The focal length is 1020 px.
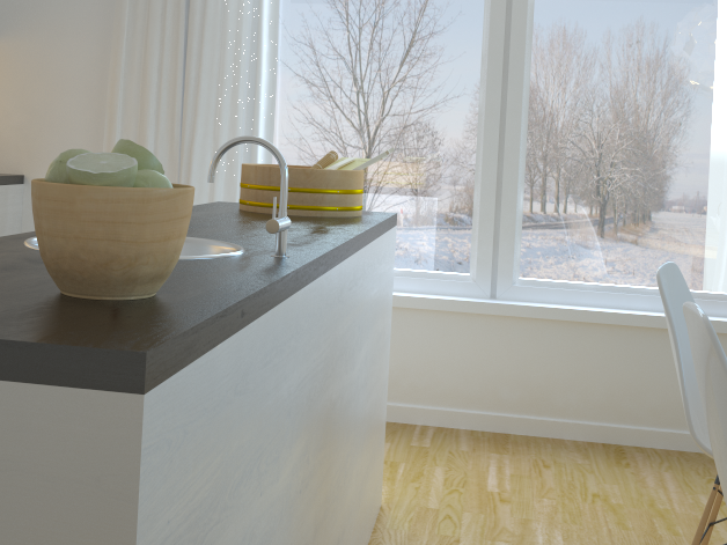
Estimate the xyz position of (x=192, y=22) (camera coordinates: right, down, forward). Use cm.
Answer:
(-73, -107, 429)

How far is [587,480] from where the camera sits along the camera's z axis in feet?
12.6

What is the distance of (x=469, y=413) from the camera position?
4.42 meters

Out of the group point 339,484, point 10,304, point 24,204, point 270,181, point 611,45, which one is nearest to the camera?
point 10,304

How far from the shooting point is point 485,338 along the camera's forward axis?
4.38 meters

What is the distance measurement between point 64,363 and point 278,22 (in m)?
3.53

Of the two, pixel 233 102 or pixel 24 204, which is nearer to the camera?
pixel 233 102

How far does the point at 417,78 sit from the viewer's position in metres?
4.38

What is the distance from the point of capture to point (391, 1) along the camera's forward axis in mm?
4363

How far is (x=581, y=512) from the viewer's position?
3.51 meters

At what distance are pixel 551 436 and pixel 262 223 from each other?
7.31 feet

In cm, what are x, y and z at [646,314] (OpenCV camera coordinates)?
(115, 16, 425)

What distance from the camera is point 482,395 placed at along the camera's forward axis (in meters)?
4.41

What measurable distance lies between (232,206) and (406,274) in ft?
4.71

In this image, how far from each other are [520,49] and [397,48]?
52cm

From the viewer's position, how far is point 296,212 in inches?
116

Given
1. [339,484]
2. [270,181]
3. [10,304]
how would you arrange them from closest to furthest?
[10,304]
[339,484]
[270,181]

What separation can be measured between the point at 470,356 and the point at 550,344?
334mm

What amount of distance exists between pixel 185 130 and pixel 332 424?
240 centimetres

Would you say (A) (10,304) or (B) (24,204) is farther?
(B) (24,204)

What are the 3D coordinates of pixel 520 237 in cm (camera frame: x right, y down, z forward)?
(66, -15, 439)

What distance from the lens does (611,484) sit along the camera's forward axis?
3826 mm

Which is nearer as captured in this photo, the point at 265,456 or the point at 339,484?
the point at 265,456
